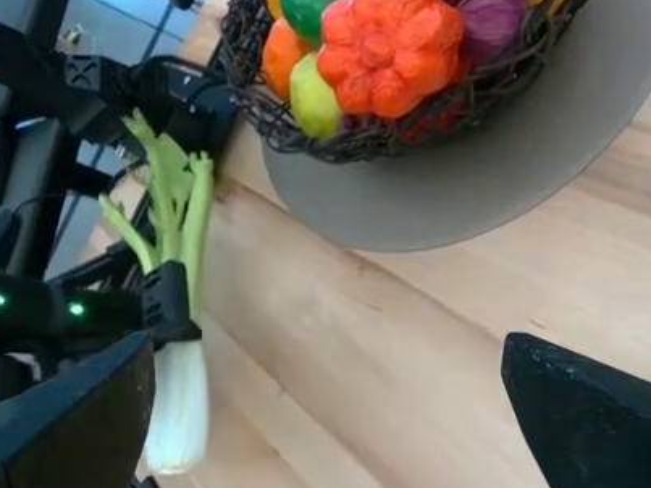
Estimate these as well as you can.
Q1. Looking at this photo, what's the depth of the spot at column 645, row 485?
1) 73 millimetres
2) 127 millimetres
A1. 1) 73 millimetres

Q2. Give the depth of the spot at column 197, row 291 relative to the camera.
1) 334 millimetres
2) 492 millimetres
3) 227 millimetres
A2. 2) 492 millimetres

Q3. distance from camera to the spot at column 506, row 149?
1) 219 millimetres
2) 403 millimetres
A3. 2) 403 millimetres

Q4. 200 millimetres: is the spot at column 386, row 265 farther than that from the camera?
1) No
2) Yes
A4. 2) Yes

